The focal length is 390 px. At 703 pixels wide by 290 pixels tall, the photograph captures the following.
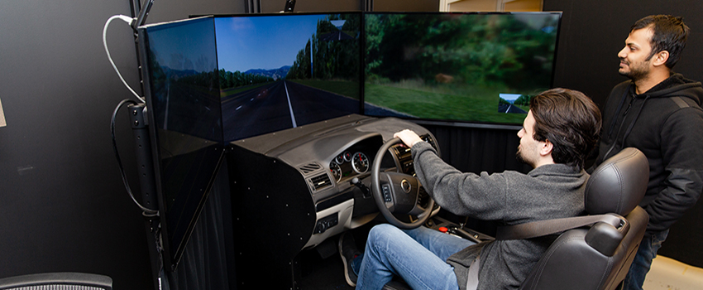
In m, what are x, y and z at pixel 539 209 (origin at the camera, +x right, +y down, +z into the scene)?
(0.57, 0.19, 1.19)

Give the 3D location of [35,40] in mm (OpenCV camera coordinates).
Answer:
(-1193, -395, 1479)

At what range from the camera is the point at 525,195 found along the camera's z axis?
1197mm

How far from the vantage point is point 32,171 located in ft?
5.05

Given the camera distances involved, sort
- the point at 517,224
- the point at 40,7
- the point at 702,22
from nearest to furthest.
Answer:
the point at 517,224 < the point at 40,7 < the point at 702,22

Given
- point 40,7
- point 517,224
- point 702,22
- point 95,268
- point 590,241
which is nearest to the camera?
point 590,241

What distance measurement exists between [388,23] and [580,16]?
1.50 meters

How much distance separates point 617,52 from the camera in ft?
8.89

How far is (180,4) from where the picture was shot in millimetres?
2033

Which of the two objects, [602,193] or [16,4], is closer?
[602,193]

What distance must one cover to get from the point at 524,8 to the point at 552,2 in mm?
640

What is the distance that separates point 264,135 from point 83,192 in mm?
871

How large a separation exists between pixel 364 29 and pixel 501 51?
0.91 metres

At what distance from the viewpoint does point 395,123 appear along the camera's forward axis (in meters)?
2.34

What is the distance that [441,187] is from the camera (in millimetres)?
1349

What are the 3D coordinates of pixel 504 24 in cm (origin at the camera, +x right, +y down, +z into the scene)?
(97, -76, 247)

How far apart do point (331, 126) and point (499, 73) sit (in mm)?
1175

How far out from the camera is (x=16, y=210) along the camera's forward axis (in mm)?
1506

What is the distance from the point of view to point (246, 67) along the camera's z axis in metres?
2.11

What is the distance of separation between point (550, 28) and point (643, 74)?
76cm

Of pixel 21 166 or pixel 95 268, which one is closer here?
pixel 21 166

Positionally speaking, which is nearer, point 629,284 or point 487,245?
point 487,245

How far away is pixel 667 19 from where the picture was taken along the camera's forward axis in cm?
173
